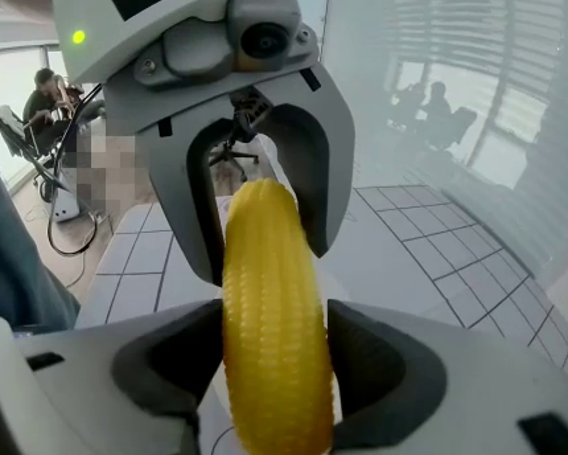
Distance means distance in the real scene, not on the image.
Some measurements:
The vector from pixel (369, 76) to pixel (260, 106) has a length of 0.672 m.
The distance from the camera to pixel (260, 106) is 0.083 m.
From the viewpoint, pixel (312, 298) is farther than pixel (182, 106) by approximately 0.020 m.
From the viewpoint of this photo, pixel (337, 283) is 0.193 m away.
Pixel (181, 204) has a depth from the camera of 0.080 m.
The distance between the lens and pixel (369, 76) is 0.510 m.
